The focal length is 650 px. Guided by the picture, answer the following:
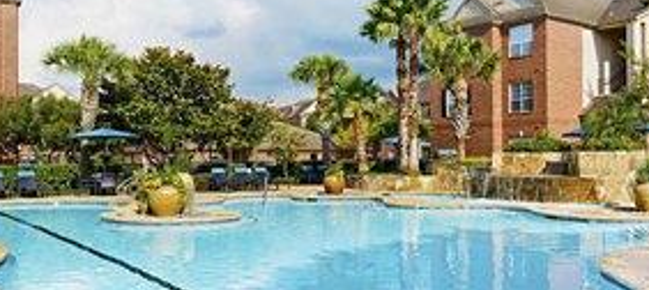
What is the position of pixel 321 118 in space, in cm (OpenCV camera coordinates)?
(2, -150, 3821)

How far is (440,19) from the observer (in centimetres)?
2844

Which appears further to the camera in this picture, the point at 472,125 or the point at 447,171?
the point at 472,125

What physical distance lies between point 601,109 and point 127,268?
2691cm

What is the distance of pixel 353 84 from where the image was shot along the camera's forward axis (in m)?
36.1

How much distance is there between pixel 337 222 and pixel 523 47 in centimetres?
2157

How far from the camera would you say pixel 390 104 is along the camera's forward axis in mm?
44448

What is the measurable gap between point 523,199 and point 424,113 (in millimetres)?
30522

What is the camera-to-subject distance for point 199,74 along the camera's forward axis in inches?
1182

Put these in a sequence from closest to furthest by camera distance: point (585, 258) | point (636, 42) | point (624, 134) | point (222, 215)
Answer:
point (585, 258) → point (222, 215) → point (624, 134) → point (636, 42)

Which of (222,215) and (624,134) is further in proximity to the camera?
(624,134)

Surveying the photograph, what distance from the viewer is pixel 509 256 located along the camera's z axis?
1075 centimetres

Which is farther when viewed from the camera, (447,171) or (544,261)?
(447,171)

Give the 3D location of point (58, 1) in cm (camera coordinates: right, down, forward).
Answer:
(-1163, -649, 3280)

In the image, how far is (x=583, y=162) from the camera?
21.3 m

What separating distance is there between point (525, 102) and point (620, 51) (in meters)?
6.11

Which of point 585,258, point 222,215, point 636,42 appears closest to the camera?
point 585,258

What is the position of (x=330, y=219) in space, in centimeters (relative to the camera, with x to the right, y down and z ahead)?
(24, 200, 1772)

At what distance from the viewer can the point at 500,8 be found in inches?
1433

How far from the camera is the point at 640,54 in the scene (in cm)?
3197

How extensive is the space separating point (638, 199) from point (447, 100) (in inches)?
889

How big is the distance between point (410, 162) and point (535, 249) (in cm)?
1680

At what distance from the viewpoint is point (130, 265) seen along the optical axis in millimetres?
11195
